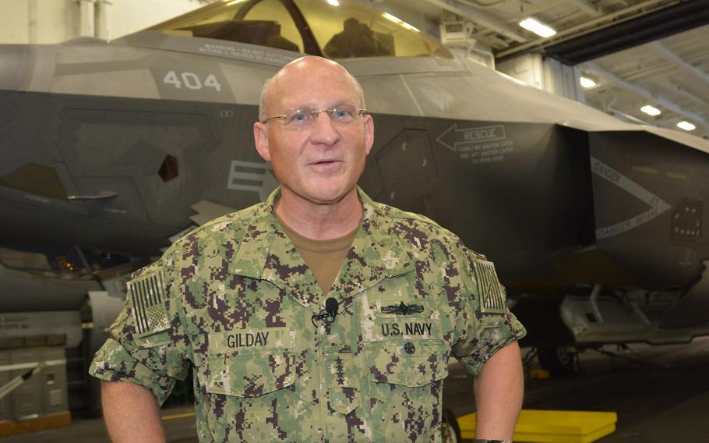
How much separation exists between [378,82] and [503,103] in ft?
3.86

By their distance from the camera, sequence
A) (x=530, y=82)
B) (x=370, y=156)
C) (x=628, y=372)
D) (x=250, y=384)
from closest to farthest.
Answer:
(x=250, y=384) → (x=370, y=156) → (x=628, y=372) → (x=530, y=82)

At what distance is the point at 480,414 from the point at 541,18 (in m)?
12.6

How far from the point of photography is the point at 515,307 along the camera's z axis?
681 cm

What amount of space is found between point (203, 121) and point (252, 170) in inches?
13.7

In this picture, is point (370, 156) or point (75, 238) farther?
point (370, 156)

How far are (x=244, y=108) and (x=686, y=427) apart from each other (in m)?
4.50

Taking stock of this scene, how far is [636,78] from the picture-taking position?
1658 cm

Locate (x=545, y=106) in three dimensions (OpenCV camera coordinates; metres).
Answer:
(1.49, -0.90, 5.10)

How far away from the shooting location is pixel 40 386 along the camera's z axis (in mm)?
8852

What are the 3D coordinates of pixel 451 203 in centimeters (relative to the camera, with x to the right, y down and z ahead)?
(63, -12, 425)

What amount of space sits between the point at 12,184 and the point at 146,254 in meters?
0.82

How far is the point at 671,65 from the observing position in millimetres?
15914

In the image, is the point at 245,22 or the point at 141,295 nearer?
the point at 141,295

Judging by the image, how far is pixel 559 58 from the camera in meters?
14.3

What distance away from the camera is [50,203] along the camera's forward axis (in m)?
3.00

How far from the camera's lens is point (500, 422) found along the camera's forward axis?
5.86 ft

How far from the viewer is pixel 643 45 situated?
47.1 feet

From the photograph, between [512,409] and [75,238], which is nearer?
[512,409]

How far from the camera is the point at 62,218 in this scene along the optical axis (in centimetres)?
308

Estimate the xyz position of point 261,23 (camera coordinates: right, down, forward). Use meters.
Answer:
(-0.55, -1.18, 3.90)

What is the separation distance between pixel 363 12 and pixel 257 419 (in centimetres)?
333

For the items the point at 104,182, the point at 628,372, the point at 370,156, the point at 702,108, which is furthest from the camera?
the point at 702,108
